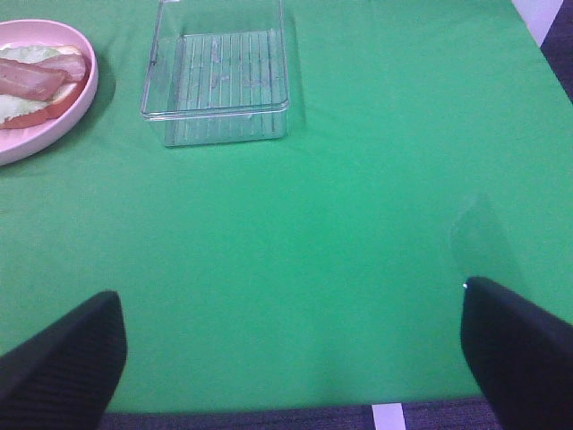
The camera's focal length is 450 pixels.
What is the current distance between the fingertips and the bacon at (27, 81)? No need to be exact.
Looks like 0.45 m.
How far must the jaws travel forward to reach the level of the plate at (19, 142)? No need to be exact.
0.30 m from the fingertips.
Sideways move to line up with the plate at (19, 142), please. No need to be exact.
It's 0.23 m to the left.
